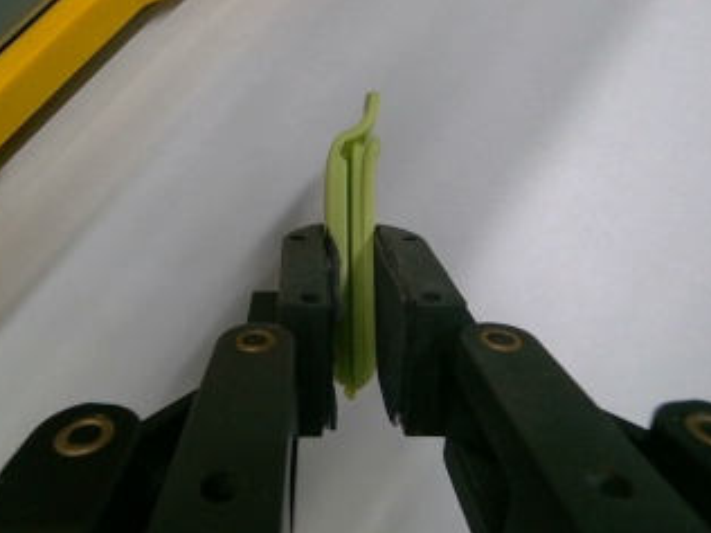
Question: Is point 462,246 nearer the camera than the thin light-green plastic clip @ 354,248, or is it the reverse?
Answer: thin light-green plastic clip @ 354,248

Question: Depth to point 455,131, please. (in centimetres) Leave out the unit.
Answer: 17

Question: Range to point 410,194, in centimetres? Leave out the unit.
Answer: 16

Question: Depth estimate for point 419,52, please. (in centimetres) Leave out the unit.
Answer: 18

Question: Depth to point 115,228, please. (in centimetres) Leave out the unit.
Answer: 15

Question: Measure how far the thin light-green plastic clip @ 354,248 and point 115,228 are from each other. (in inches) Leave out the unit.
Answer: 4

